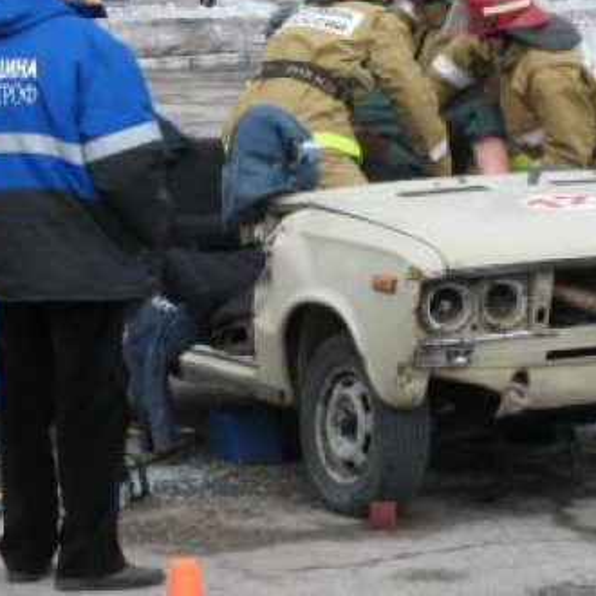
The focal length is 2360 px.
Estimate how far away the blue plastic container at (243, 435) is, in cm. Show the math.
Edges: (203, 435), (282, 435)
Actual size ≈ 27.5 cm
Size in pixels = 282 - 203 = 79 px
Distance from the camera = focal length * actual size / size in pixels = 2360 * 27.5 / 79 = 821.5 cm
